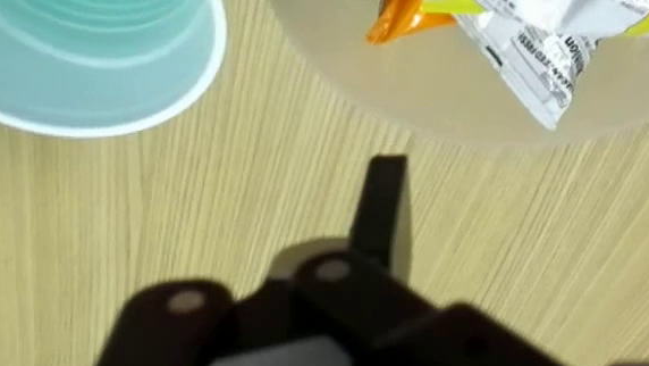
The spot at (117, 165) has a depth from the camera of 47.0 cm.
The spot at (609, 210) has a depth from the camera of 48.4 cm.
The spot at (597, 216) has a depth from the camera of 48.7 cm.
The spot at (418, 355) has a depth from the camera of 9.3 cm.
